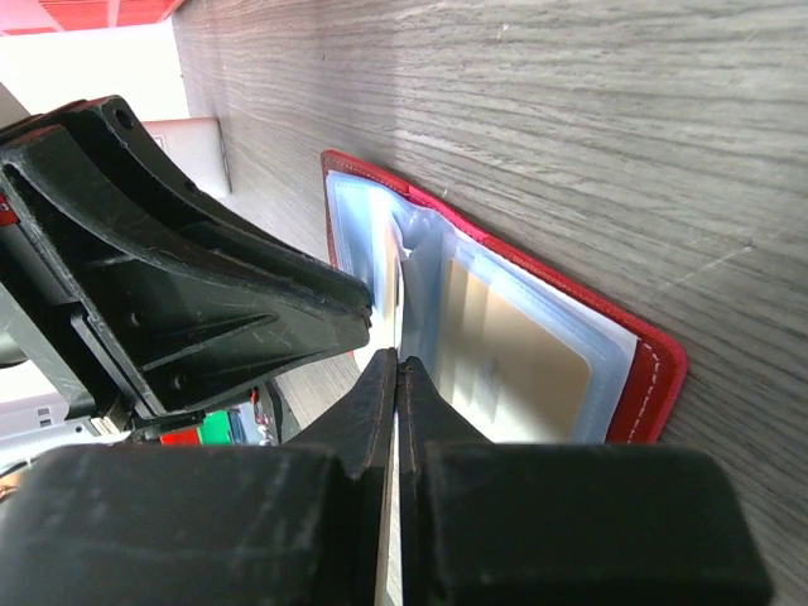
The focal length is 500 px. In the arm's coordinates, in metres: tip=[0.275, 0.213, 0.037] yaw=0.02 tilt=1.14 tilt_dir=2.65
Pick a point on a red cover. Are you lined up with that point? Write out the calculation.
Red cover: at (654, 381)
Going straight down, the gripper lands at: (457, 346)
Gap right in the picture ≈ 0.065 m
Gap up in the picture ≈ 0.023 m (measured parallel to the ground, though from here the point appears below the landing spot)
Picture right, in the arm's axes = (cos(yaw), sin(yaw)) = (cos(0.02), sin(0.02)) = (1.000, 0.020)
Picture up, in the arm's axes = (-sin(yaw), cos(yaw)) = (-0.020, 1.000)
Move = gap right × picture right + gap up × picture up = 0.065 × (1.000, 0.020) + 0.023 × (-0.020, 1.000) = (0.065, 0.024) m
New position = tip + move = (0.275, 0.213) + (0.065, 0.024) = (0.340, 0.237) m
Length of the move = √(0.065² + 0.024²) = 0.069 m
Lined up (within 0.02 m)? 0.069 ≥ 0.02, so no
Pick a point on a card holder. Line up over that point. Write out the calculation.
Card holder: at (635, 362)
Going straight down, the gripper lands at: (457, 346)
Gap right in the picture ≈ 0.062 m
Gap up in the picture ≈ 0.025 m (measured parallel to the ground, though from here the point appears below the landing spot)
Picture right, in the arm's axes = (cos(yaw), sin(yaw)) = (cos(0.02), sin(0.02)) = (1.000, 0.020)
Picture up, in the arm's axes = (-sin(yaw), cos(yaw)) = (-0.020, 1.000)
Move = gap right × picture right + gap up × picture up = 0.062 × (1.000, 0.020) + 0.025 × (-0.020, 1.000) = (0.061, 0.026) m
New position = tip + move = (0.275, 0.213) + (0.061, 0.026) = (0.336, 0.239) m
Length of the move = √(0.061² + 0.026²) = 0.066 m
Lined up already (within 0.02 m)? 0.066 ≥ 0.02, so no
